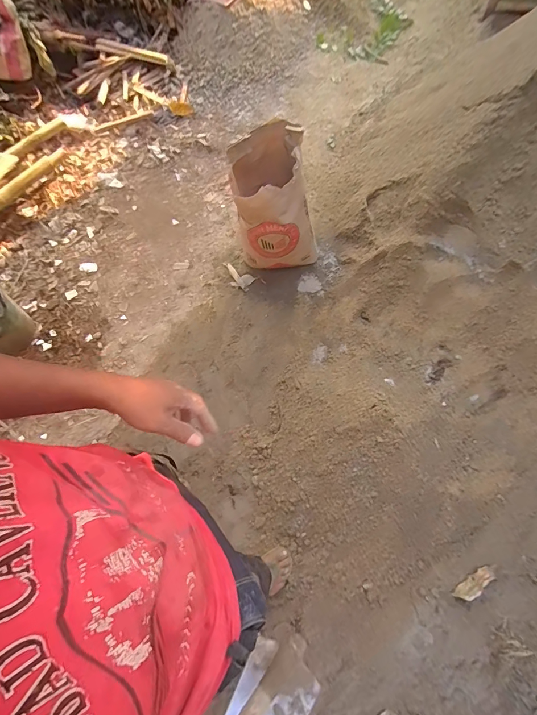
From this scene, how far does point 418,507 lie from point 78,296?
176.9cm

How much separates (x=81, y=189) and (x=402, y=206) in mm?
1777

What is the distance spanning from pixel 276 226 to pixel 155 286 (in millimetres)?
718

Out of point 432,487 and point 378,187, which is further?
point 378,187

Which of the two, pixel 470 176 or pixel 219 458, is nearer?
pixel 219 458

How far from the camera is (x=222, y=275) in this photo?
1719 millimetres

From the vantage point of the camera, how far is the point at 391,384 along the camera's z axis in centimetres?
131.4

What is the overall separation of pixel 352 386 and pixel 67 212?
1.796 metres

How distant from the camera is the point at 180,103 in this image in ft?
7.467

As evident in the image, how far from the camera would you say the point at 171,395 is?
0.447 m

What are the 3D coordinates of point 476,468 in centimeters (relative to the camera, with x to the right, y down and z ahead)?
(76.5, 40.8, 126.9)

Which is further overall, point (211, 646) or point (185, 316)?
point (185, 316)

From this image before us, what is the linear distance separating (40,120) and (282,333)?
1.939 meters

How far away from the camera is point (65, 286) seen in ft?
5.809

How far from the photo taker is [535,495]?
1.220m

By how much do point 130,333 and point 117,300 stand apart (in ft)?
0.683

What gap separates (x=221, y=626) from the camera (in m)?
0.407

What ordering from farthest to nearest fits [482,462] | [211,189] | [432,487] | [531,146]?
1. [211,189]
2. [531,146]
3. [482,462]
4. [432,487]

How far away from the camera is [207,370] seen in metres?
1.505

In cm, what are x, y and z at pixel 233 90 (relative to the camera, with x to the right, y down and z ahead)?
(-23.9, -182.5, 236.4)

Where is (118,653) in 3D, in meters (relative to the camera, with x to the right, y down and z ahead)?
(-0.109, 0.214, 0.250)

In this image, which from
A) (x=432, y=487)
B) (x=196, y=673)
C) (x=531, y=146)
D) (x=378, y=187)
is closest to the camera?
(x=196, y=673)

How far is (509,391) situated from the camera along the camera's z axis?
137.9cm
